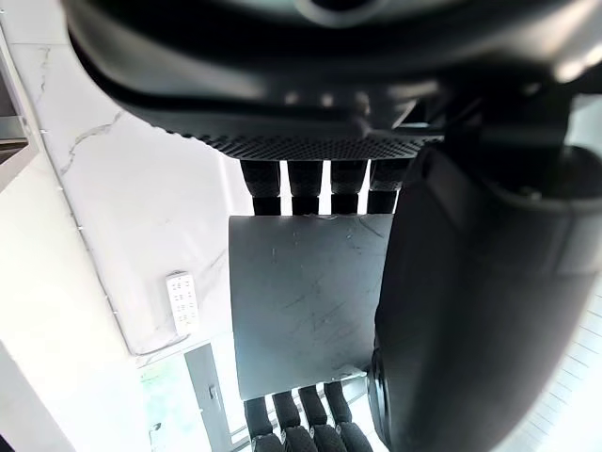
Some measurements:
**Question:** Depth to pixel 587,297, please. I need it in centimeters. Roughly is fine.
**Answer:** It's 4 cm away.

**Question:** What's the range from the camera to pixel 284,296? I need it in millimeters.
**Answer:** Close to 99 mm.

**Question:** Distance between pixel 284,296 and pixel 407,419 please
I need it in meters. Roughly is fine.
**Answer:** Approximately 0.05 m.

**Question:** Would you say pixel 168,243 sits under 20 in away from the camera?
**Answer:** No.

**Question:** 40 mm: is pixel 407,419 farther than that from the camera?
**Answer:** Yes.

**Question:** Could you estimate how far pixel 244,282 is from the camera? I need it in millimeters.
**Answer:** I'd say 99 mm.

